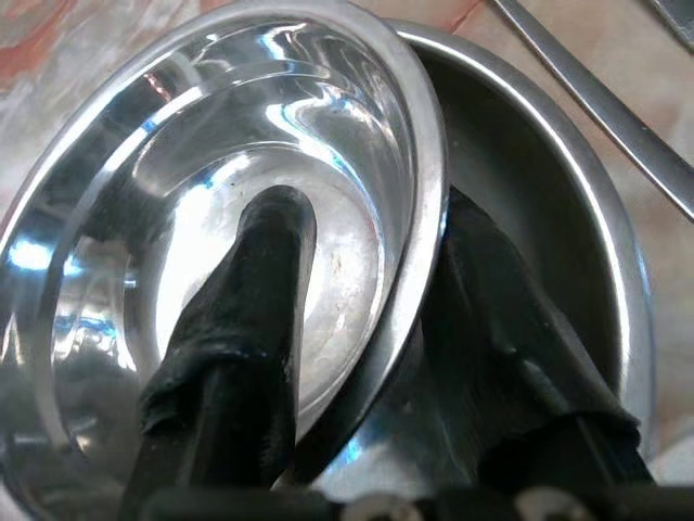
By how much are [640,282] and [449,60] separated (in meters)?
0.076

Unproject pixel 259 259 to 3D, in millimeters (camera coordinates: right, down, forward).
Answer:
(-13, 1, 65)

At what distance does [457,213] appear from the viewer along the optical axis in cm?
6.8

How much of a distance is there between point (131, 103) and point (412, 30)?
9.3cm

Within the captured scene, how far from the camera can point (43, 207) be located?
0.143 metres

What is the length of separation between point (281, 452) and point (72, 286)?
4.73 inches

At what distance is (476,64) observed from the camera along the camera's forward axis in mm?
121

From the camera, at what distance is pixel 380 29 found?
0.093 m

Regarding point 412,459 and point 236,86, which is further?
point 236,86

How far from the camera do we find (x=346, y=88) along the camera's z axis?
113 millimetres

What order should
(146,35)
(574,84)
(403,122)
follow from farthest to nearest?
(146,35)
(574,84)
(403,122)

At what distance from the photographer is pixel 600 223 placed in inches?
3.40

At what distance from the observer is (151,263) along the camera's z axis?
15.2 centimetres

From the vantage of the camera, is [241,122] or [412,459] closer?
[412,459]

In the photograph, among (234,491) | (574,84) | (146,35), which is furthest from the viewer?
(146,35)

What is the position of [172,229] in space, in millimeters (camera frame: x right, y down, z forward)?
(-60, -9, 152)

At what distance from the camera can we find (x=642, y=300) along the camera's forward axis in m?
0.082

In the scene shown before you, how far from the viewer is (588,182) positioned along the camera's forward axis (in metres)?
0.090

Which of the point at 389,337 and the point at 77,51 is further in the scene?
the point at 77,51

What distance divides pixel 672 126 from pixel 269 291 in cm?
11.5

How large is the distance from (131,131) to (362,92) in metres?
0.088

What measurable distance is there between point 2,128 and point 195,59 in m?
0.194

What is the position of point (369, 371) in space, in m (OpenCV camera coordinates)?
(0.004, 0.017, 0.064)
